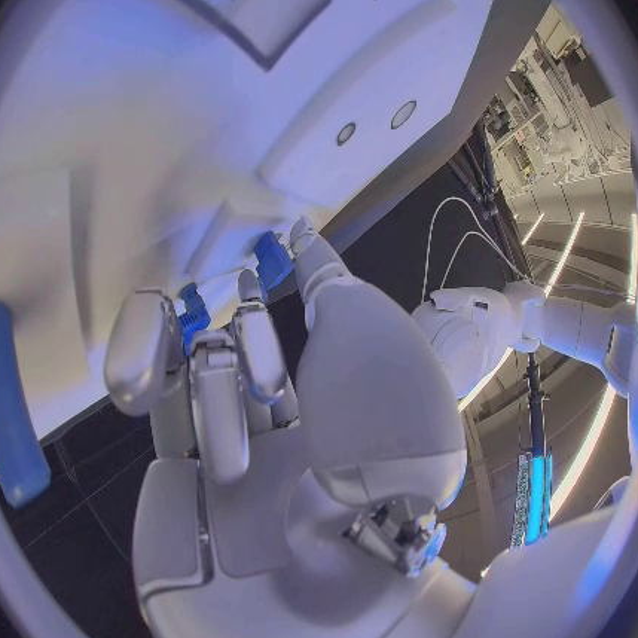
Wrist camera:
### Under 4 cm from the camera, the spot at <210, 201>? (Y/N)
N.

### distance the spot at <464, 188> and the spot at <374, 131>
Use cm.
67

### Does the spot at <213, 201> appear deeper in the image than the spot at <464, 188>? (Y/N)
N.

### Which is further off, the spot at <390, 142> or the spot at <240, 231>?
spot at <390, 142>

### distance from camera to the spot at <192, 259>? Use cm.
10

